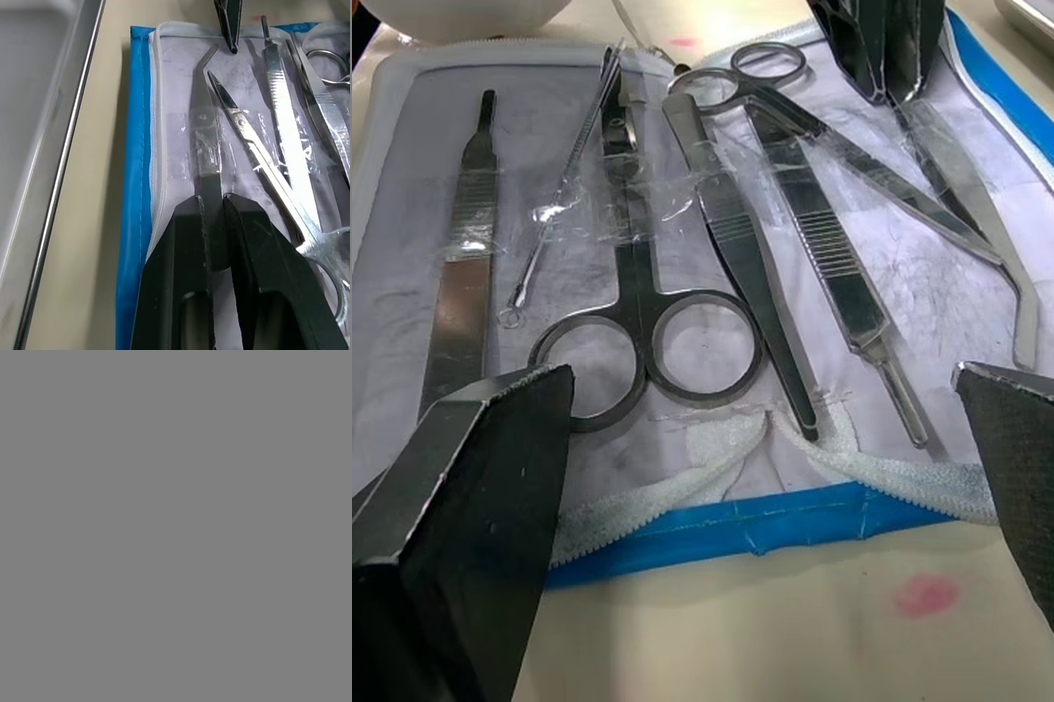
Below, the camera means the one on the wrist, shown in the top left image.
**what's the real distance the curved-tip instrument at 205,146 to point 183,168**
approx. 1.3 cm

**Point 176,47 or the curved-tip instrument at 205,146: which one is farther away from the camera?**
point 176,47

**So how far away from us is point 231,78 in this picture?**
approx. 13.9 cm

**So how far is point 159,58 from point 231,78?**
approx. 3.6 cm

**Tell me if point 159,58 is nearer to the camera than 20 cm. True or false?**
true

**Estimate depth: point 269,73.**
approx. 13.8 cm

